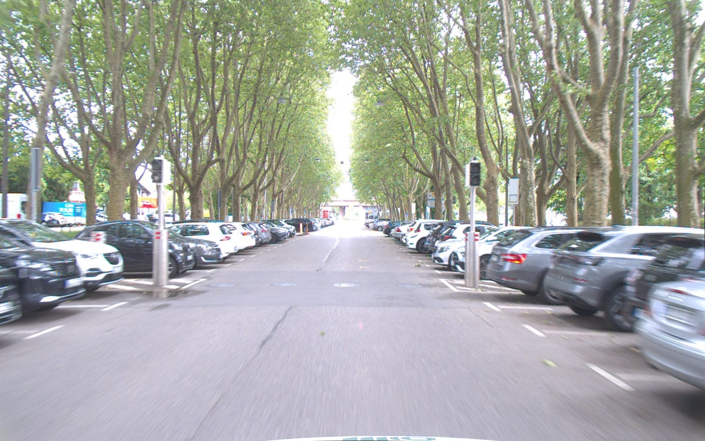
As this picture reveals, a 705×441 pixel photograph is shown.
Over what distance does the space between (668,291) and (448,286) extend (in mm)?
8988

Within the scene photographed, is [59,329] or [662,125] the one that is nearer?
[59,329]

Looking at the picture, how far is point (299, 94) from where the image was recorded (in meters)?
61.7

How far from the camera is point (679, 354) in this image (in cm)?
481

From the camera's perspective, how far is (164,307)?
1069 centimetres

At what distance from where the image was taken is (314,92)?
5950 centimetres

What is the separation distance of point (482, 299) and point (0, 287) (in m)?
8.25

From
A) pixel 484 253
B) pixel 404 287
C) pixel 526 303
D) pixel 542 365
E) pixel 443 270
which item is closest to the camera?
pixel 542 365

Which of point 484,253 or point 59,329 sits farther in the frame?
point 484,253

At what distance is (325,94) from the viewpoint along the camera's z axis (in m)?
64.6

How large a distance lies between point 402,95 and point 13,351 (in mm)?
43641

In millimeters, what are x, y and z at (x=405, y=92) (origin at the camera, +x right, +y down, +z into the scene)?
(4129, -10431, 52067)

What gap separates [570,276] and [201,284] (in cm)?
887

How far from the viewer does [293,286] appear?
13.9 m

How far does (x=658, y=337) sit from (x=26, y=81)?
152ft

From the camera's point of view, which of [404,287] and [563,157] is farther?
[563,157]

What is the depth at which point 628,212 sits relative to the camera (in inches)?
1353

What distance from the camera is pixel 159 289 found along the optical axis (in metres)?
13.6

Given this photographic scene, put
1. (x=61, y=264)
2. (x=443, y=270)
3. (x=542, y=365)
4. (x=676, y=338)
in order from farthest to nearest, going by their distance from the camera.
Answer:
(x=443, y=270) → (x=61, y=264) → (x=542, y=365) → (x=676, y=338)

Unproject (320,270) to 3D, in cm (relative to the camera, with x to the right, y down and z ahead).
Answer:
(-118, 158, 1828)

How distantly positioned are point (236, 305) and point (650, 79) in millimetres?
33266

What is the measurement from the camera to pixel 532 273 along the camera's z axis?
11609mm

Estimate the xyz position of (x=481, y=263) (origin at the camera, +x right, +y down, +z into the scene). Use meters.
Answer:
(3.29, 1.19, 15.87)
